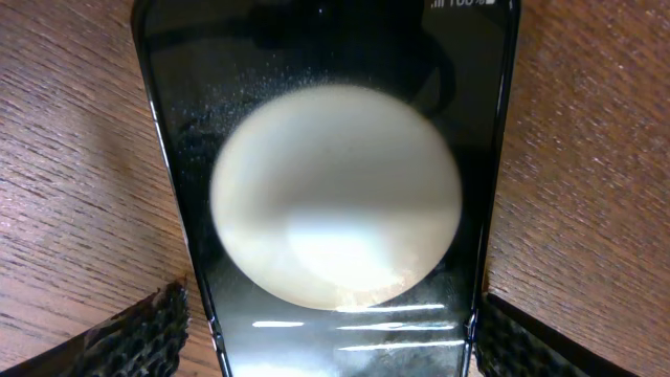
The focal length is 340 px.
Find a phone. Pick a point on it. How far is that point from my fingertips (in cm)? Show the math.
Where the fingertips would meet: pixel (331, 309), depth ≈ 9.5 cm
Phone: pixel (231, 52), depth ≈ 7.3 cm
Ahead = object depth - fingertip depth = 7.3 - 9.5 = -2.2 cm
Right of the fingertips ≈ -2.1 cm
Down from the fingertips ≈ -6.3 cm
Total distance = sqrt(ahead^2 + right^2 + down^2) = sqrt((-2.2)^2 + (-2.1)^2 + (-6.3)^2) = 7.0 cm
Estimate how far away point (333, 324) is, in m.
0.098
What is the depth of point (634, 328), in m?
0.102
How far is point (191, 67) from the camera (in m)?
0.074
